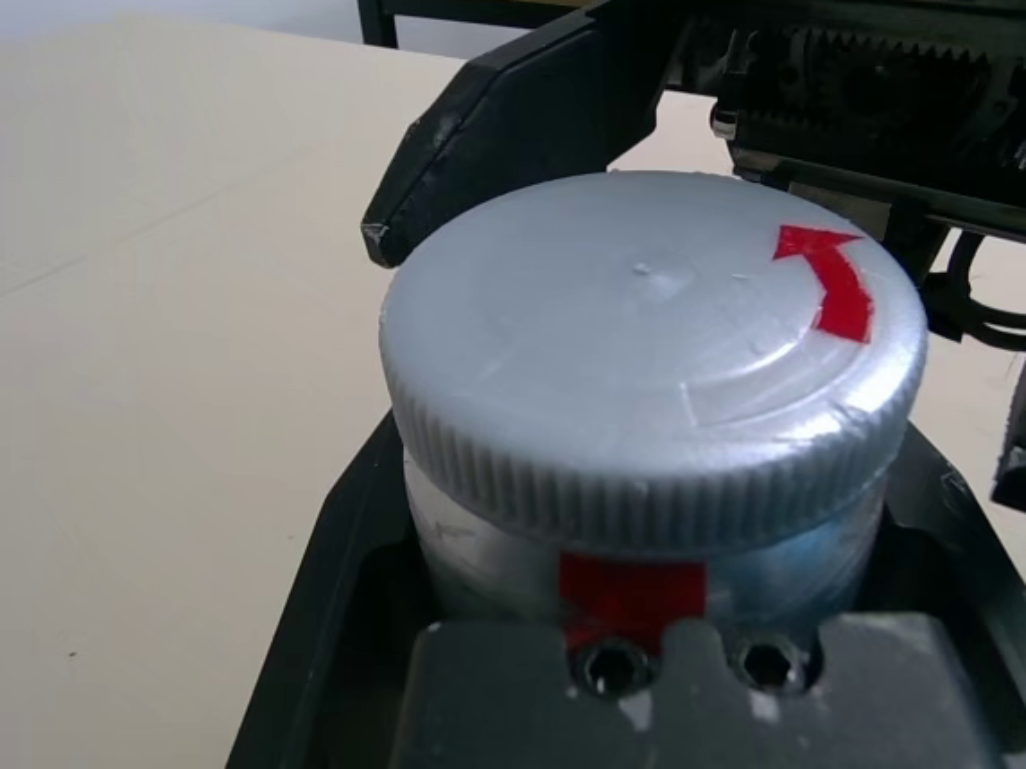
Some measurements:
- Could a parallel gripper set to 2.3 cm close around the grey cap at 643,364?
- no
- So how far is the red arrow at 847,307 from the grey cap at 643,364 (cm)?
- Roughly 2.3 cm.
